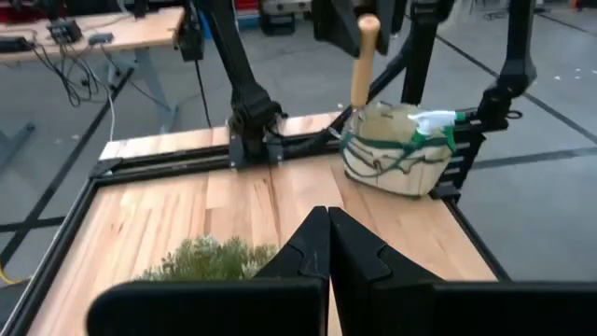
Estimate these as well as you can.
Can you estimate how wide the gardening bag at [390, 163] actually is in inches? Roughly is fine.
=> 8
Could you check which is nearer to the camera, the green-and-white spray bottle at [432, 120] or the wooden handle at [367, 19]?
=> wooden handle
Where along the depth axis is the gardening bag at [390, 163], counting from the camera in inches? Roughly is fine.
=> 21
